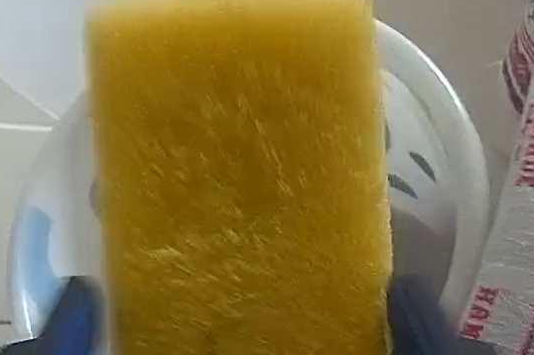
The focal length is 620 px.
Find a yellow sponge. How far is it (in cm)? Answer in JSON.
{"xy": [234, 103], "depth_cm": 11.3}
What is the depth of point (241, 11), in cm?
11.6
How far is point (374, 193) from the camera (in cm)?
11.6
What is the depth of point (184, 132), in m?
0.113
